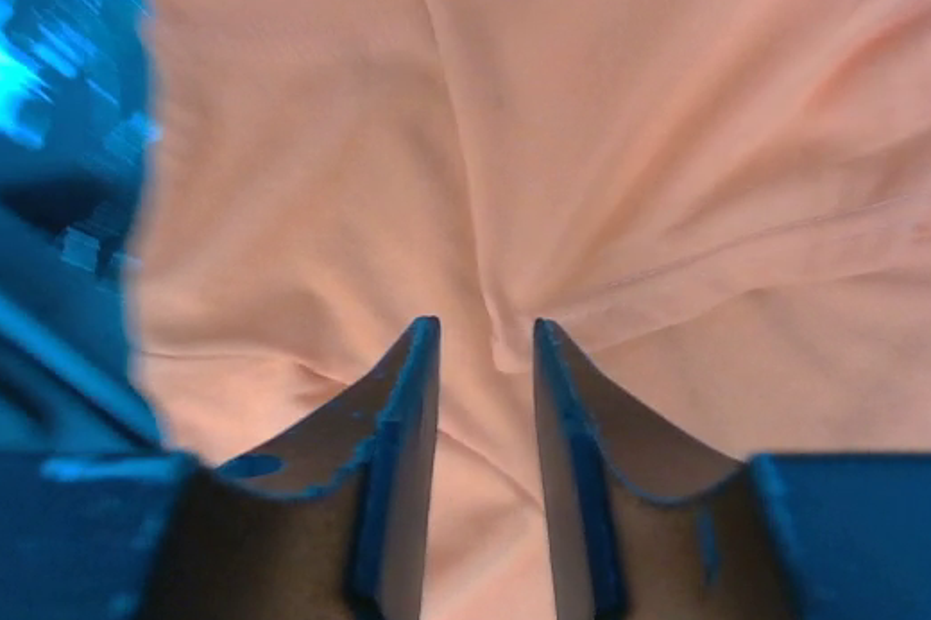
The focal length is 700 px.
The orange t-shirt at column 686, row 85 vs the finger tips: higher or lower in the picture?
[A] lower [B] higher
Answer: B
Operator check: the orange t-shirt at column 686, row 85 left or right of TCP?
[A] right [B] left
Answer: A
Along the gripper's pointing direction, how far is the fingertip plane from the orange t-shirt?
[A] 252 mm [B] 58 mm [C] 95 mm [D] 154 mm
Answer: C
